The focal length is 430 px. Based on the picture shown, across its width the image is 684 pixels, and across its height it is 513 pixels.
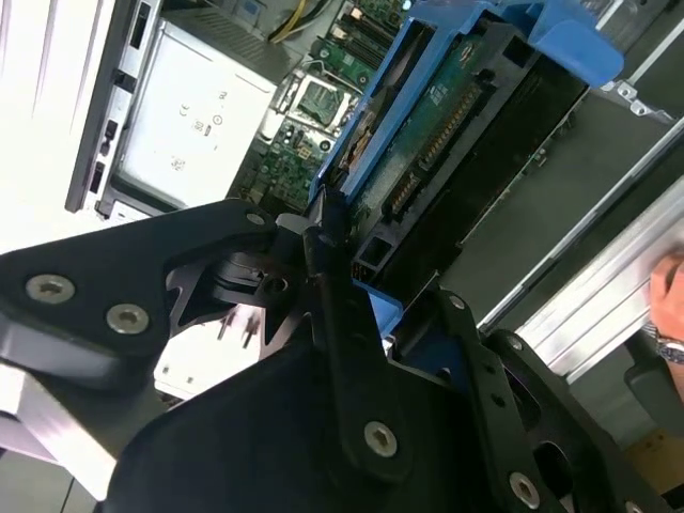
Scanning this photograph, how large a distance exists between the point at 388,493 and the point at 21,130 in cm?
56.3

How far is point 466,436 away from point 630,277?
1.837 feet

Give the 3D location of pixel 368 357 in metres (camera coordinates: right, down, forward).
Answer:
(0.005, 0.020, 0.081)

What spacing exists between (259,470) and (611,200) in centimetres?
31.6

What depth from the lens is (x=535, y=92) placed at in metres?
0.102

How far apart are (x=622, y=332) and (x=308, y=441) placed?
64.6 centimetres

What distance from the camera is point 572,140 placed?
39.2 centimetres

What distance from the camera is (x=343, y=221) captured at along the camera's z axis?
0.454 feet

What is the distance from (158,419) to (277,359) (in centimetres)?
2.5

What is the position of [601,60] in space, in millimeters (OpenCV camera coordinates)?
(58, -43, 93)

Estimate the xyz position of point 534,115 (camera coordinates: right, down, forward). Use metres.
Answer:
(0.048, -0.034, 0.104)

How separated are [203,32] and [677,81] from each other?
1.134 feet

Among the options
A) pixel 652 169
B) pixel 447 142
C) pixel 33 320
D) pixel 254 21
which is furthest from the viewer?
pixel 254 21

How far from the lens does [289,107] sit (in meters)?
0.395

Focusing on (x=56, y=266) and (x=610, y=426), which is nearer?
(x=56, y=266)

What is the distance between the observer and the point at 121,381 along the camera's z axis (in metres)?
0.066

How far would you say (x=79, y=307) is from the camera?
0.221ft

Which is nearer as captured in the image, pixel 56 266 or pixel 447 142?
pixel 56 266

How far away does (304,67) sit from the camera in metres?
0.381

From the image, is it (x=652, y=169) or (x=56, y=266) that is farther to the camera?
(x=652, y=169)

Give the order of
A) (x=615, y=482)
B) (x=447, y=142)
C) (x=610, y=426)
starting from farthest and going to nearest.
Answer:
(x=610, y=426), (x=447, y=142), (x=615, y=482)

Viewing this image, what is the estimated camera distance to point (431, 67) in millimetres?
124

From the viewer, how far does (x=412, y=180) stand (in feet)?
0.382
